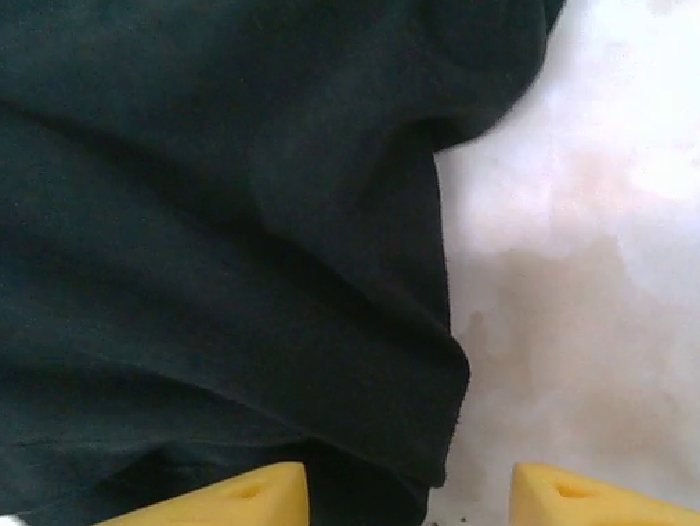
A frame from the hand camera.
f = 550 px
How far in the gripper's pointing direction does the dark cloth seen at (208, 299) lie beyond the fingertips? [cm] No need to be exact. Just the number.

3

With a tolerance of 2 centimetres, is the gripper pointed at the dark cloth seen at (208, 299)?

no

